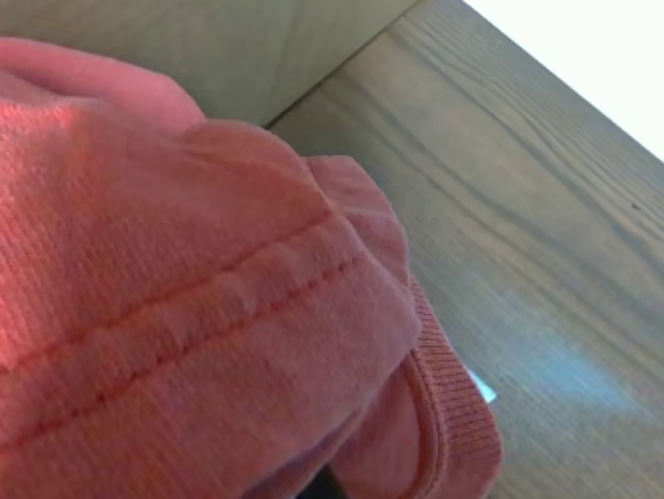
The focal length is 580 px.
| depth reading for pixel (424, 16) | 18 inches |
| camera depth of pixel (609, 439) | 14 inches |
| camera-to-pixel (558, 57) distance | 18 inches |
| distance from pixel (440, 177) to pixel (568, 316) | 5 inches |
| shallower of pixel (502, 79) and pixel (568, 316) | Pixel (568, 316) |
